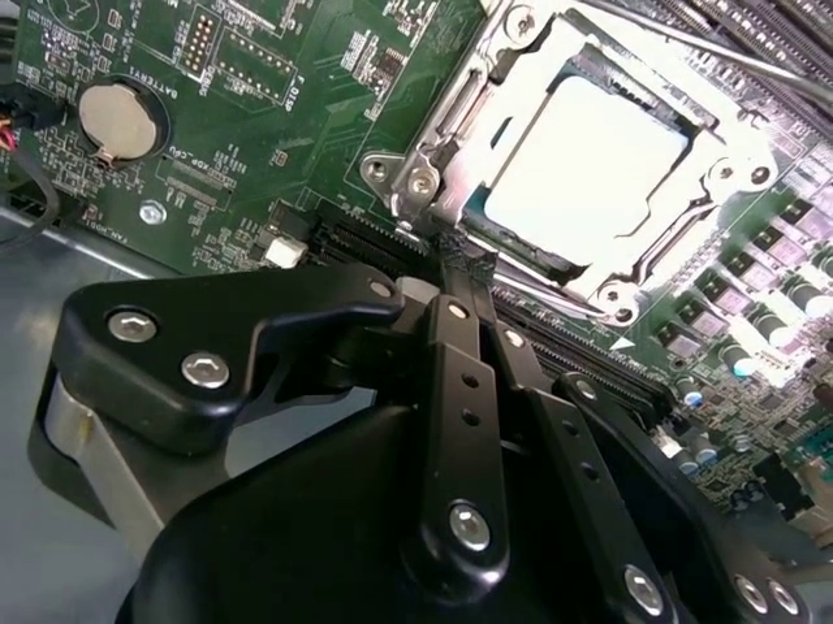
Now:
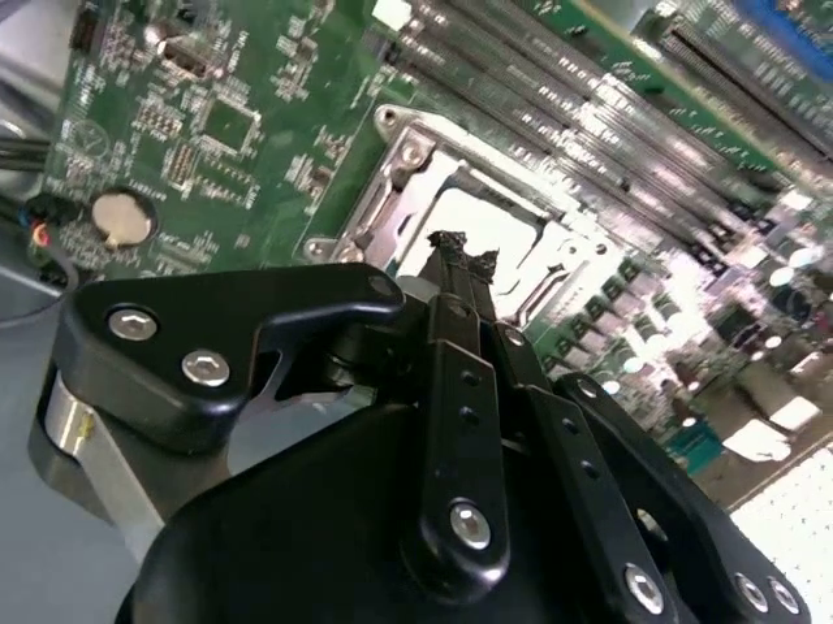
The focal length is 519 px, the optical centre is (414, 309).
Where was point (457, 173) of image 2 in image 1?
[581, 55]
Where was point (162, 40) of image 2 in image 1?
out of view
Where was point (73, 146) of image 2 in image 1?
[51, 15]
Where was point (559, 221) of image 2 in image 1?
[712, 132]
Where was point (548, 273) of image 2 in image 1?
[687, 207]
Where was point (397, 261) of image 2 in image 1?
[486, 188]
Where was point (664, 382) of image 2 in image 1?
[810, 363]
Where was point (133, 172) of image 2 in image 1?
[133, 55]
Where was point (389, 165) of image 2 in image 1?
[488, 42]
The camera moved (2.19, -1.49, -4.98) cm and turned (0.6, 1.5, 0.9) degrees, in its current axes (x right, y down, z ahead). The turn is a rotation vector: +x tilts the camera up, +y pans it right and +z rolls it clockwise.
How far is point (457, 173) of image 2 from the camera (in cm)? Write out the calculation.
Same point in image 1: (581, 55)
Lens distortion: small
Without the rotation = (581, 55) rotated by (-0.6, -1.5, -0.9) degrees = (561, 61)
Disparity in y = 61 − 173 = -112 px
Pixels from centre = 61 − 309 = -248 px
Depth = (focal length × move down − pixels from centre × move ahead) ÷ disparity = (519 × (-1.49) − (-248) × (-4.98)) ÷ (-112) = (-773.31 − 1235.04) ÷ (-112) = -2008.35 ÷ (-112) = 17.9 cm
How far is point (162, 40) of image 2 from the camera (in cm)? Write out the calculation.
Same point in image 1: out of view, so can't triangulate
Estimated depth ≈ 14.8 cm
